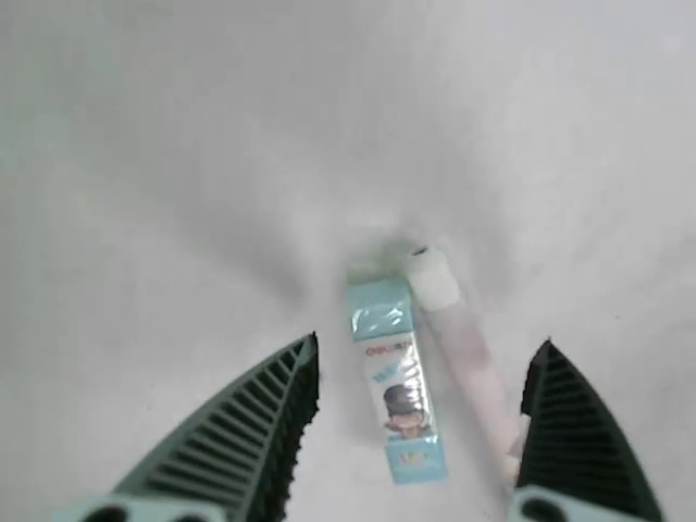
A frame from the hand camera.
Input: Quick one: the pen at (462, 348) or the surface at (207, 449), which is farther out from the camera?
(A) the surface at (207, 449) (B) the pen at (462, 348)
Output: B
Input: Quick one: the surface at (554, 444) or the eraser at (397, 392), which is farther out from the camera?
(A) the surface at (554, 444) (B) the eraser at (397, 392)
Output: B
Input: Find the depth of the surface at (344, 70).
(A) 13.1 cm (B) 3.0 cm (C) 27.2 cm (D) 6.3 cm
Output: A
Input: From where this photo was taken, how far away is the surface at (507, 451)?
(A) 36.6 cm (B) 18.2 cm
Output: B
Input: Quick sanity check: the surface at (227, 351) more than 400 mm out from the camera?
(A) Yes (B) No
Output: B
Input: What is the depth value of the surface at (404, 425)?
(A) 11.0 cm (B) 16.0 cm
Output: B
